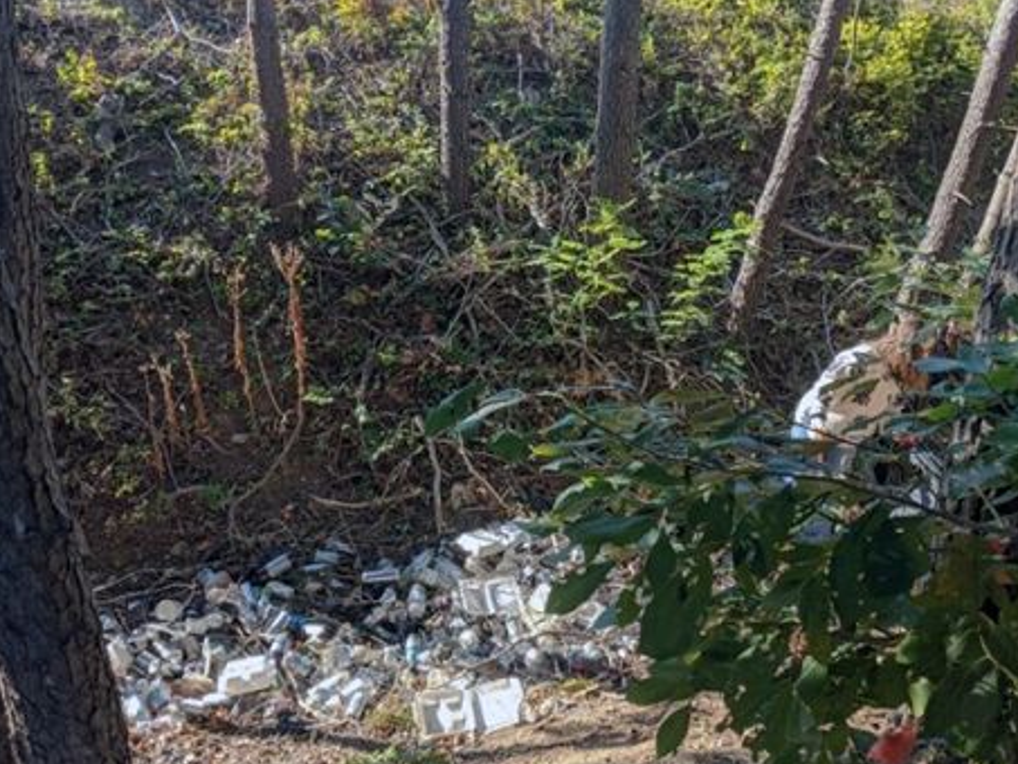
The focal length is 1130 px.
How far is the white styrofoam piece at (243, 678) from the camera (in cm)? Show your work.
Endpoints: (216, 684), (277, 670)
Actual span ≈ 27.5 cm
Span in pixels = sqrt((277 - 216)^2 + (684 - 670)^2) = 63 px
Depth = focal length * actual span / span in pixels = 1130 * 27.5 / 63 = 493.3 cm
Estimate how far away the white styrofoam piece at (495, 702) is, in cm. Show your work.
Endpoints: (495, 679), (504, 729)
Actual span ≈ 20.8 cm
Span in pixels = sqrt((504 - 495)^2 + (729 - 679)^2) = 51 px
Depth = focal length * actual span / span in pixels = 1130 * 20.8 / 51 = 460.9 cm
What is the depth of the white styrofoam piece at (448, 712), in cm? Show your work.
Endpoints: (413, 712), (475, 712)
Actual span ≈ 25.4 cm
Span in pixels = 475 - 413 = 62 px
Depth = focal length * actual span / span in pixels = 1130 * 25.4 / 62 = 462.9 cm
